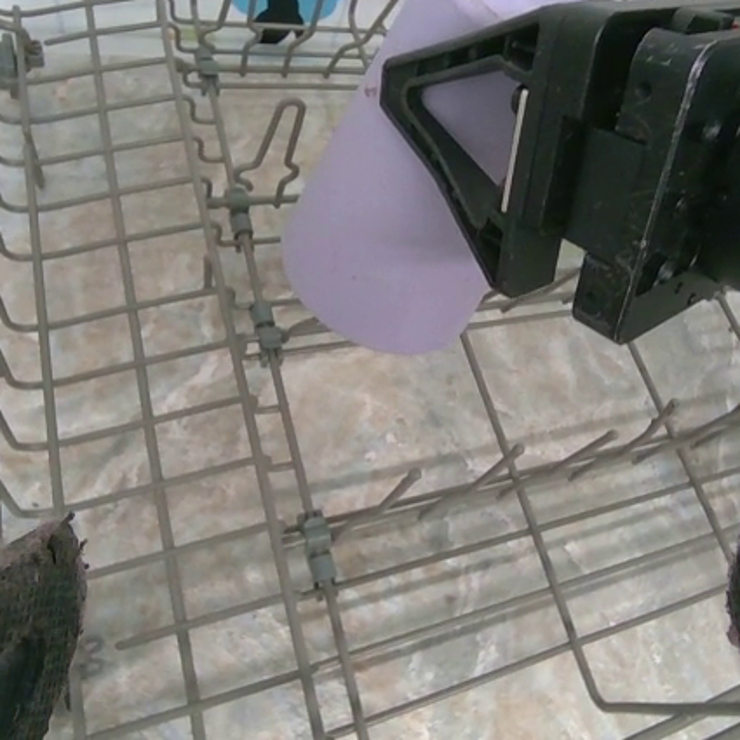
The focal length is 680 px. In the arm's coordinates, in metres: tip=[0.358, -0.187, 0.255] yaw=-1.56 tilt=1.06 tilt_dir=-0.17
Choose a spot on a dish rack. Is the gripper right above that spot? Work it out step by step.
Dish rack: pixel (467, 540)
Going straight down, the gripper lands at: (232, 681)
Gap right in the image: about 0.115 m
Gap up in the image: about 0.069 m
Image right, in the arm's axes = (cos(yaw), sin(yaw)) = (cos(-1.56), sin(-1.56)) = (0.011, -1.000)
Image up, in the arm's axes = (-sin(yaw), cos(yaw)) = (1.000, 0.011)
Move = gap right * image right + gap up * image up = 0.115 * (0.011, -1.000) + 0.069 * (1.000, 0.011) = (0.070, -0.114) m
New position = tip + move = (0.358, -0.187) + (0.070, -0.114) = (0.428, -0.301) m
Distance to move = sqrt(0.070^2 + (-0.114)^2) = 0.134 m
Lined up (within 0.02 m)? 0.134 >= 0.02, so no
